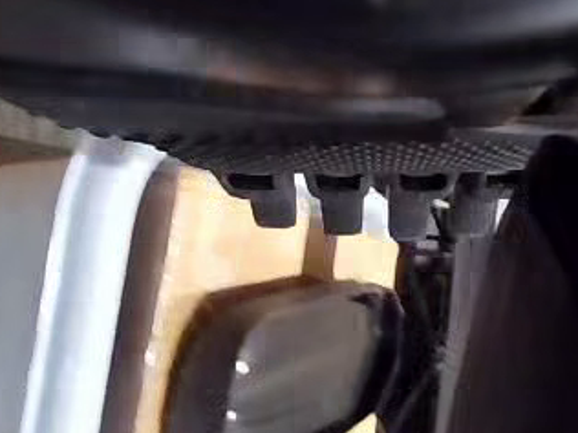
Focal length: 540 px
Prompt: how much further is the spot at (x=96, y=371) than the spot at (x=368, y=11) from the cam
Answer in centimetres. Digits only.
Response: 22.2

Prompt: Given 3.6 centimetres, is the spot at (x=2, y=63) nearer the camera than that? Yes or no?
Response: no

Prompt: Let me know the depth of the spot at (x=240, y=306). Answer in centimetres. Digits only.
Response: 33.1

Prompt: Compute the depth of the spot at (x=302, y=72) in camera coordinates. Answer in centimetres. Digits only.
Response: 5.5

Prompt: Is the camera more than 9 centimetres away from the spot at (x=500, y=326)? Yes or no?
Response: no

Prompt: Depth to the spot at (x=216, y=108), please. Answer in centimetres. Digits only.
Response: 6.2

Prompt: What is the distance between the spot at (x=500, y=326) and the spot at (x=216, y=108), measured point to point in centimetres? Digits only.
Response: 4.0

